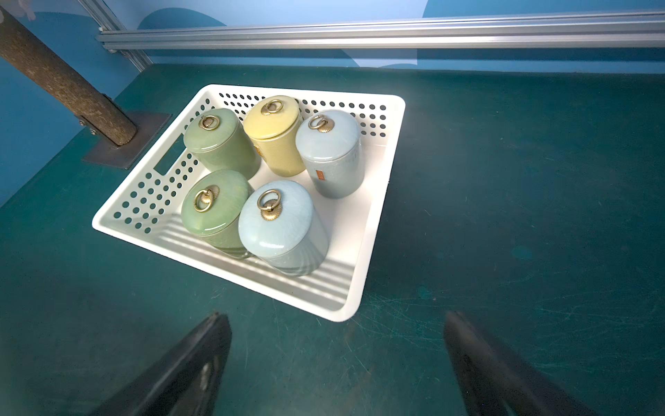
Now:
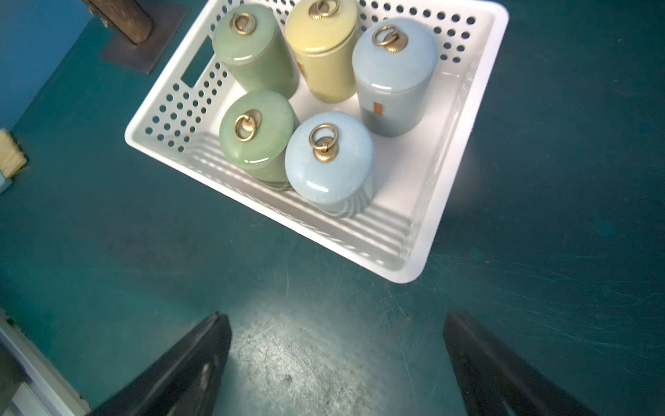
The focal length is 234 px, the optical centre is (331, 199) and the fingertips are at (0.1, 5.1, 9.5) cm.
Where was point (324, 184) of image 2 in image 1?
[272, 240]
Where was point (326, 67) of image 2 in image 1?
[279, 149]
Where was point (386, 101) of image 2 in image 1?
[325, 168]
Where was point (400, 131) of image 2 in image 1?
[345, 193]
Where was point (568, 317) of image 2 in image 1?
[514, 342]
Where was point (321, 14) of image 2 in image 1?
[270, 111]
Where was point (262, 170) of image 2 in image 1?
[218, 236]
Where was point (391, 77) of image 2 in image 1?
[326, 150]
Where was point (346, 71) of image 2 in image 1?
[295, 151]
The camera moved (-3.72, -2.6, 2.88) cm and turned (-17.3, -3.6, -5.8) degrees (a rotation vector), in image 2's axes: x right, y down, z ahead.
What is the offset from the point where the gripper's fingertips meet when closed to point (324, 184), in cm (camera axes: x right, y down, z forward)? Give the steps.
In image 1: (272, 240)
Lens distortion: small
Corrected for the turn = (272, 240) rotated by (17.3, 3.6, 5.8) degrees = (287, 163)
Parallax in x = 287 - 324 = -37 px
Pixels from centre = 287 - 331 = -44 px
Depth = (focal length · move right - pixels from centre · move ahead) / parallax = (234 · (-3.72) - (-44) · 2.88) / (-37) = (-870.48 - (-126.72)) / (-37) = -743.76 / (-37) = 20.1 cm
Right of the camera = (x - centre x) · depth / focal length = (324 - 331) · 20.1 / 234 = -0.6 cm
Down from the camera = (y - centre y) · depth / focal length = (184 - 199) · 20.1 / 234 = -1.3 cm
From the fingertips = (right, down, depth) - fingertips = (-0.6, -1.3, 20.1) - (0.1, 5.1, 9.5) = (-0.7, -6.4, 10.6) cm
Between the fingers? no
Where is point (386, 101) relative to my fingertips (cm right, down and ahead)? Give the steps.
In image 1: (325, 168)
Lens distortion: small
Corrected for the turn = (325, 168) rotated by (17.3, 3.6, 5.8) degrees = (347, 91)
Parallax in x = 347 - 386 = -39 px
Pixels from centre = 347 - 331 = 16 px
Depth = (focal length · move right - pixels from centre · move ahead) / parallax = (234 · (-3.72) - 16 · 2.88) / (-39) = (-870.48 - 46.08) / (-39) = -916.56 / (-39) = 23.5 cm
Right of the camera ≈ 5.5 cm
Down from the camera ≈ -9.2 cm
From the fingertips = (right, down, depth) - fingertips = (5.5, -9.2, 23.5) - (0.1, 5.1, 9.5) = (5.4, -14.3, 14.0) cm
Between the fingers? no
